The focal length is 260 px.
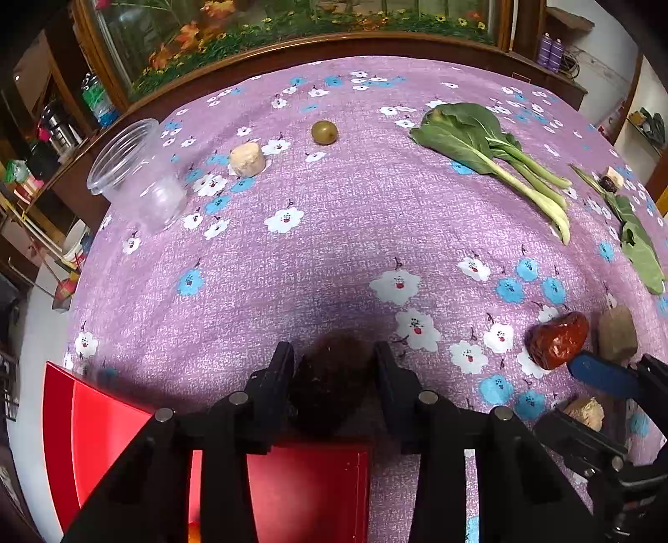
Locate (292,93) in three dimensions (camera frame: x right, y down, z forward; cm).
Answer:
(-5.6, -25.5, 27.7)

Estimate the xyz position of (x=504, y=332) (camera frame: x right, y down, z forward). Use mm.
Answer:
(97, 29, 121)

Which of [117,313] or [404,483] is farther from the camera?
[117,313]

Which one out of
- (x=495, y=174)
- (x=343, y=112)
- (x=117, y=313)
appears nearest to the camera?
(x=117, y=313)

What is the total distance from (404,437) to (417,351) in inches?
2.51

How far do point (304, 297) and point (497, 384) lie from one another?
119mm

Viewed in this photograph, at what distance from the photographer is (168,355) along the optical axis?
13.5 centimetres

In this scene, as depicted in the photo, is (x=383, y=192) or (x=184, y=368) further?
(x=383, y=192)

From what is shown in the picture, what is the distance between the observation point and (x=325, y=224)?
16.7cm

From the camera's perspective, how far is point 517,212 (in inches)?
6.12

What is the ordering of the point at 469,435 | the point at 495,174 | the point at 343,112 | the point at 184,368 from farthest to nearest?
1. the point at 343,112
2. the point at 495,174
3. the point at 184,368
4. the point at 469,435

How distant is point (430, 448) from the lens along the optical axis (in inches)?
2.17

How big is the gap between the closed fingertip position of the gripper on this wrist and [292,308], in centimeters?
3.2

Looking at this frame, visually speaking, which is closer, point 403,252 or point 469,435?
point 469,435

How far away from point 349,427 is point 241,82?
0.50m

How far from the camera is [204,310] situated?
0.15m

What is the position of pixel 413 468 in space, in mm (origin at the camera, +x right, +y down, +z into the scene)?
(39, 91, 97)

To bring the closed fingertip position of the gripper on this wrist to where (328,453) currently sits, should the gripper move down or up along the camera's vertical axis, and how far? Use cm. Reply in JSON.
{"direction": "down", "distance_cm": 2.9}

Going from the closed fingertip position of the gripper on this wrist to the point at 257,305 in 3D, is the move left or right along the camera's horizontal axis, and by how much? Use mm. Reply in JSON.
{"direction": "left", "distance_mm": 44}

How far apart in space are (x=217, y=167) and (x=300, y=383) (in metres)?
0.22

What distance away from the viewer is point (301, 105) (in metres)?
0.26

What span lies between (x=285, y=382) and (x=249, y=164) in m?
0.17

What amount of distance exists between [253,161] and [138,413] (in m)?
0.21

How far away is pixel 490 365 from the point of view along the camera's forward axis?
0.11 metres

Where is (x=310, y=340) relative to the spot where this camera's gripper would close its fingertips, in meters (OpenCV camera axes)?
(-0.012, -0.004, 0.002)

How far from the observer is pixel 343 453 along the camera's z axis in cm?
7.9

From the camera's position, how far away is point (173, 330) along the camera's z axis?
0.468 ft
